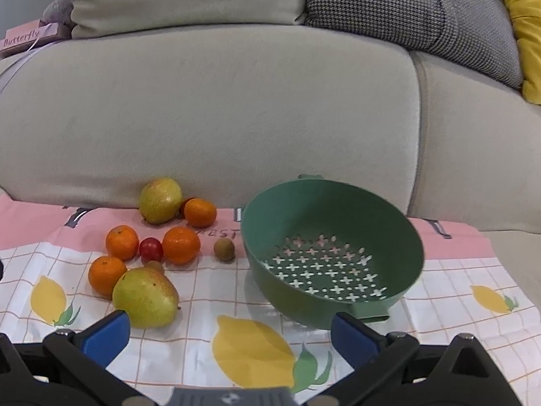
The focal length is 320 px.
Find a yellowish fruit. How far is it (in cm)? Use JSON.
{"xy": [160, 200], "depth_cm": 41.2}
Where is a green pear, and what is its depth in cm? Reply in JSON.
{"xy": [144, 293], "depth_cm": 27.9}
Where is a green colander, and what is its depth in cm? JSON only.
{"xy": [327, 247], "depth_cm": 38.7}
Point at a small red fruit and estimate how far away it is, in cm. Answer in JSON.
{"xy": [151, 249], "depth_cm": 36.2}
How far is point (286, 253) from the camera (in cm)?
38.0
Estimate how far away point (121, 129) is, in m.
0.42
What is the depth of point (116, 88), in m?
0.40
